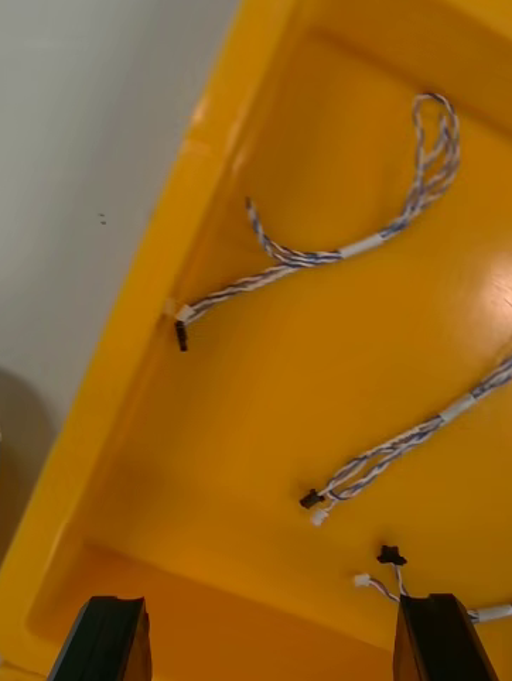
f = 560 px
Operator: What's the camera depth reading for the yellow bin near [132, 455]?
a: 27.7 centimetres b: 11.9 centimetres c: 18.1 centimetres d: 7.8 centimetres
Robot: a
Operator: camera to the spot at pixel [241, 338] distance pls
a: 49.9 centimetres b: 93.3 centimetres c: 26.7 centimetres d: 14.2 centimetres
Robot: c
Operator: Camera distance of the spot at pixel [501, 329]?
a: 13.7 centimetres b: 27.1 centimetres
Robot: b
Operator: How far into the scene is the spot at pixel [276, 229], counting from the camera?
a: 14.3 centimetres b: 25.7 centimetres
Robot: b
Operator: I want to know how far the spot at pixel [436, 321] is from the camera.
a: 54.4 centimetres b: 77.3 centimetres c: 26.8 centimetres d: 38.2 centimetres
Robot: c
Operator: What's the camera's distance to the spot at pixel [309, 191]?
a: 25.4 centimetres b: 81.9 centimetres c: 45.6 centimetres
Robot: a
Operator: Could you estimate how far the spot at pixel [375, 77] is from the camera?
a: 117.1 centimetres b: 53.7 centimetres c: 24.6 centimetres
Robot: c
Operator: How far off is the spot at pixel [219, 263] from whoever took this picture?
a: 96.5 centimetres b: 186.6 centimetres c: 25.8 centimetres d: 49.9 centimetres
Robot: c
